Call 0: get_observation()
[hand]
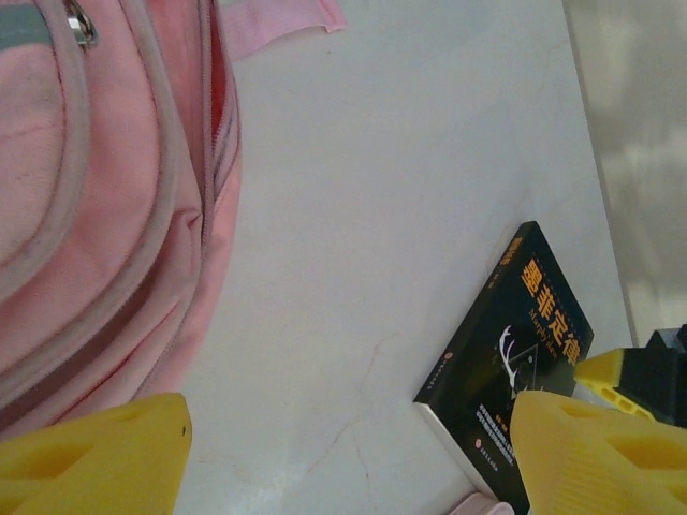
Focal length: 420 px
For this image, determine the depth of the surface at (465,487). 31.0 cm
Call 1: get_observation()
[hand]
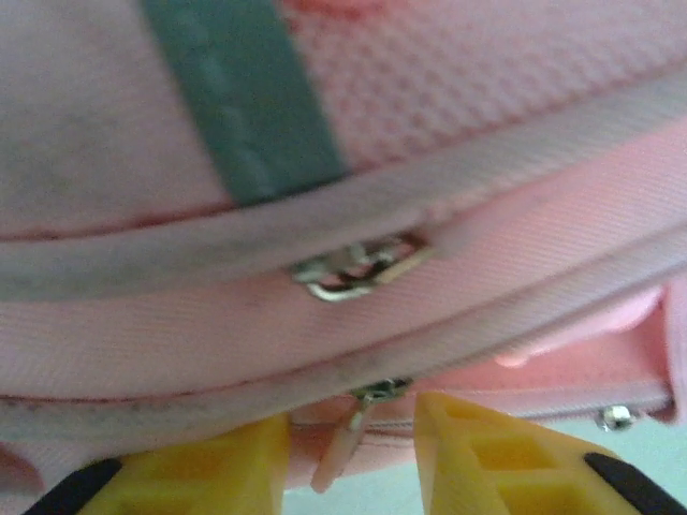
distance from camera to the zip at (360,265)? 5.7 cm
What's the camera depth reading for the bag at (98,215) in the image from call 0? 16.3 cm
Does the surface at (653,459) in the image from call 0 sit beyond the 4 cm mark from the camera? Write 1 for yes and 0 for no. 1
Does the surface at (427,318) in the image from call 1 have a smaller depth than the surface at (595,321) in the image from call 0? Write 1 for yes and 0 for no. 1
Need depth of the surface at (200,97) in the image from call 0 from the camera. 19.4 cm
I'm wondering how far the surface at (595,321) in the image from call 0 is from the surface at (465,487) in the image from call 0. 27.4 cm
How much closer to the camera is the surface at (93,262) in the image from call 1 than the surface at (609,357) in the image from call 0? 27.1 cm
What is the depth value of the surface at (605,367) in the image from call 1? 10.3 cm
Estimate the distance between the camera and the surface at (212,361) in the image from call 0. 20.7 cm
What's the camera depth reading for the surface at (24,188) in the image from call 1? 4.9 cm
